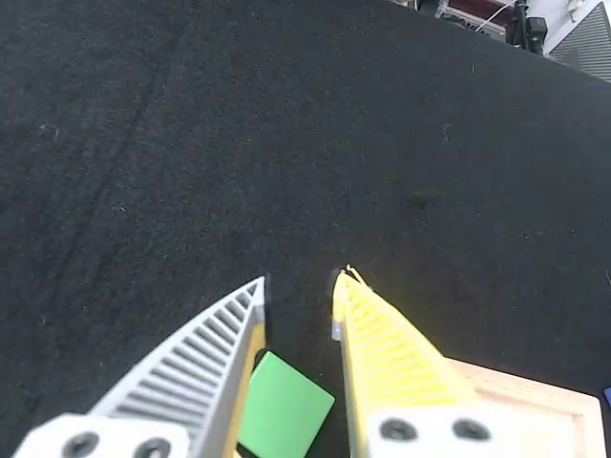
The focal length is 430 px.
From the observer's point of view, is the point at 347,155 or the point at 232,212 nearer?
the point at 232,212

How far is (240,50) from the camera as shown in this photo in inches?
10.47

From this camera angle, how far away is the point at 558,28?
1067 millimetres

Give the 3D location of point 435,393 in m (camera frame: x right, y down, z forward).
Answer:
(0.028, 0.034, 0.087)

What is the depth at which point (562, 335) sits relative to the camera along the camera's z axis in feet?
0.760

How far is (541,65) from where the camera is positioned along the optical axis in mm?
330

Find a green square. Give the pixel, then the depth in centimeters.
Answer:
(281, 410), 17.4 centimeters

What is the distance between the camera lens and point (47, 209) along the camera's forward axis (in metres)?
0.197

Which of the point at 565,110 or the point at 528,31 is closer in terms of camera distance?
the point at 565,110

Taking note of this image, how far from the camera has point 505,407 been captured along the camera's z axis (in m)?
0.203

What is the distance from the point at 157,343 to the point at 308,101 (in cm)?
16.1

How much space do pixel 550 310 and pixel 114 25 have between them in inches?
11.49

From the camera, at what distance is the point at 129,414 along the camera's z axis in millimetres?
81

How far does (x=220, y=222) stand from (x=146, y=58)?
109 millimetres

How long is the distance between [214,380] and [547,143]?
11.39 inches

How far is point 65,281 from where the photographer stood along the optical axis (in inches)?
7.30

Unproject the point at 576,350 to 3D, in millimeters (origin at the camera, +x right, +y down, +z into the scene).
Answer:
(148, 67, 230)
